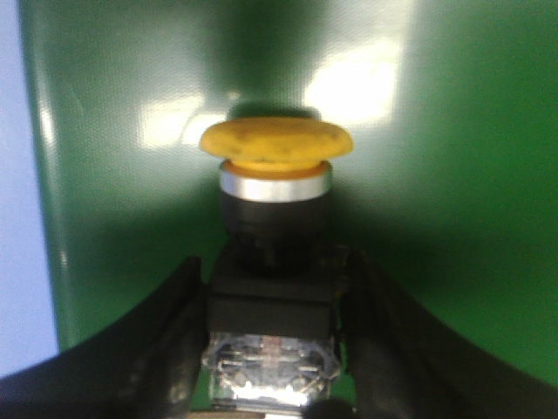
**What's the range from the camera to pixel (x=3, y=77)?**
Seen from the camera, pixel (x=3, y=77) lies at a depth of 0.123m.

**How much distance separates the camera from the button at (x=274, y=143)?**
Seen from the camera, the button at (x=274, y=143) lies at a depth of 0.097m.

**Give me the direct distance from the green belt at (x=437, y=219) to pixel (x=452, y=37).**
The direct distance between the green belt at (x=437, y=219) and pixel (x=452, y=37) works out to 0.053m.

**Taking 0.08m as the threshold, is the green belt at (x=437, y=219) beyond it from the camera?**
yes

**Pixel (x=50, y=278) closer than 0.059m to the lens?**
no

